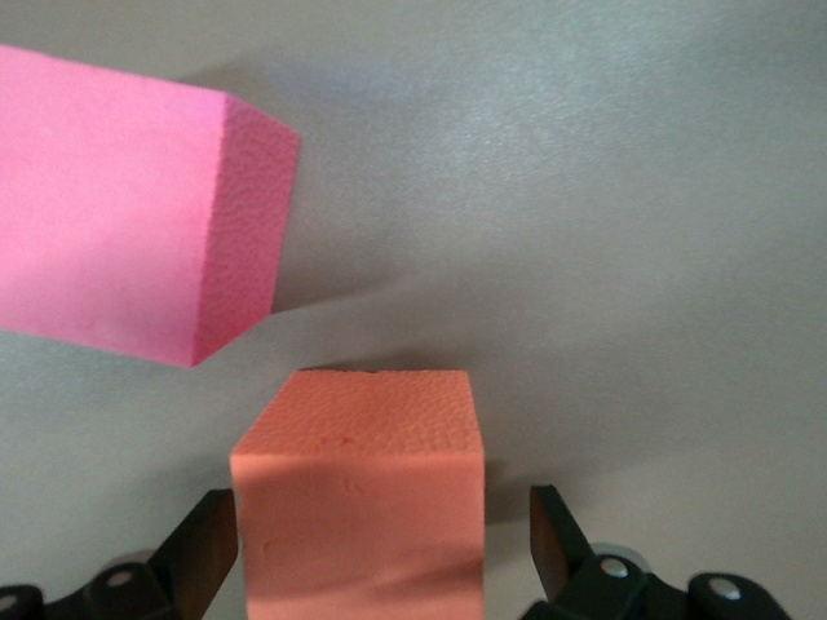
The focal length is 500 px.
how much do we shift the wrist sideways to center the fingers on the pink block at (145, 186)
(in millimetres) 46 mm left
